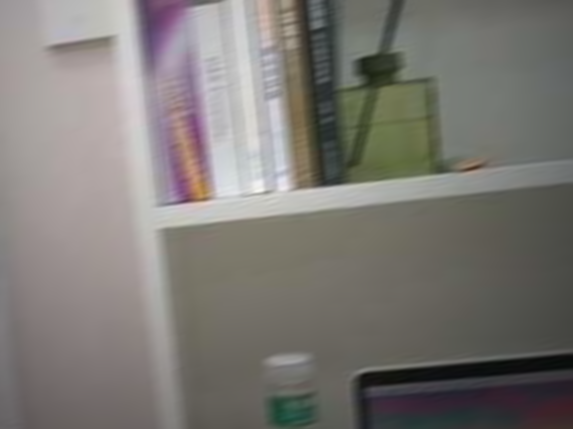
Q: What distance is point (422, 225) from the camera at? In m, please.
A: 0.902
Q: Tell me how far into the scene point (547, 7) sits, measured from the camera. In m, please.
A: 0.905
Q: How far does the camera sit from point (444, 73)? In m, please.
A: 0.900
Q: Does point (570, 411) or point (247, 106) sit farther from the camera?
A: point (247, 106)
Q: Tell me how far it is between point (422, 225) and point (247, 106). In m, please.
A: 0.290
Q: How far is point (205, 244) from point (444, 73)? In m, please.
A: 0.314
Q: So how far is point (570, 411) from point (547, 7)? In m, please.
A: 0.485
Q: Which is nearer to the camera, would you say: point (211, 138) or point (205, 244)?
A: point (211, 138)
